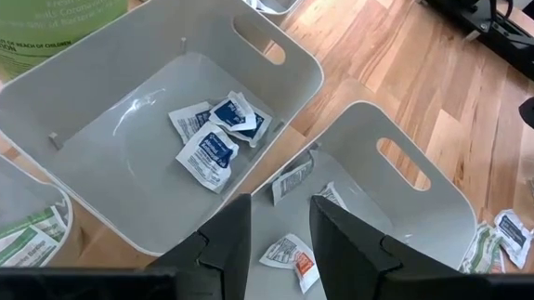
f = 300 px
If a loop walks image rows from top to bottom, which of the green strip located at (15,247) or the pale green wipes canister does it hit last?
Answer:
The green strip
Would the test x > width / 2 evaluate to true for the pale green wipes canister?
Answer:
No
Suppose a robot must pull the pale green wipes canister, not push it, so it lines up with the image centre. Which side of the pale green wipes canister should the gripper hold, left or right?
Answer:
Right
Taking x to grow rightward, would the offset dx = x_centre - x_object for the green strip be positive or negative?
Answer:
Positive
